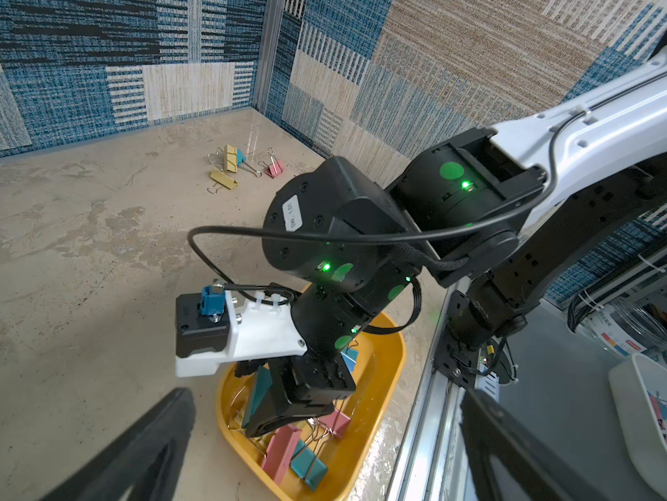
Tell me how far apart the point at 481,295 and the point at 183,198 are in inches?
21.51

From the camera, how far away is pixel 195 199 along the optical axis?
514 millimetres

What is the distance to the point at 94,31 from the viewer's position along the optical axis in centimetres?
45.3

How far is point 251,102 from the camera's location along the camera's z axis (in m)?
0.871

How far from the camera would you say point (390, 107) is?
0.687m

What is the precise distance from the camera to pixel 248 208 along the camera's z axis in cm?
54.9

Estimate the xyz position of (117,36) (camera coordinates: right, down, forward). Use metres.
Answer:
(-0.387, -0.360, 0.486)

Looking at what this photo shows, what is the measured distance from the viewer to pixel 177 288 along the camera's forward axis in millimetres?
396

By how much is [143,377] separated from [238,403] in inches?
4.36

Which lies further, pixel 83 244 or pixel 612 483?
pixel 612 483

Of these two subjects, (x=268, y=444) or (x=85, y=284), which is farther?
(x=85, y=284)

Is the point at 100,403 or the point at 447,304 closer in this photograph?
the point at 100,403

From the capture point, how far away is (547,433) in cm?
45.9

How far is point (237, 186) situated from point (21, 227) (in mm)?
318

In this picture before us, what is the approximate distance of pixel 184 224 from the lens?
0.471m

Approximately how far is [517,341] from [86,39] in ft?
3.077

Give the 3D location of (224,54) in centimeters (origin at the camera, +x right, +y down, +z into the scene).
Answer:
(-27.9, -46.7, 69.7)
